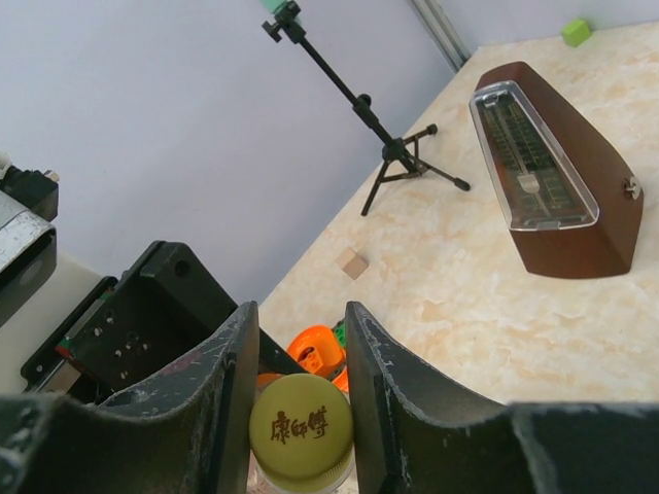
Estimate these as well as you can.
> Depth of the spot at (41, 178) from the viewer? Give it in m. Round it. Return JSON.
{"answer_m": 0.15}
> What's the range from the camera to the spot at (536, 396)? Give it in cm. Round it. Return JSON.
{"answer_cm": 38}
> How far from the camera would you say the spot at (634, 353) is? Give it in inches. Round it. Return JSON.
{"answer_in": 14}
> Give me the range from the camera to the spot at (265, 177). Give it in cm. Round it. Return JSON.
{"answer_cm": 78}
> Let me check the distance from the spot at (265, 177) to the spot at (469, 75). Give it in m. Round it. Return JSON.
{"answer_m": 0.40}
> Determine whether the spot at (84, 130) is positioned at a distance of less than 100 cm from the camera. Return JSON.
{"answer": true}
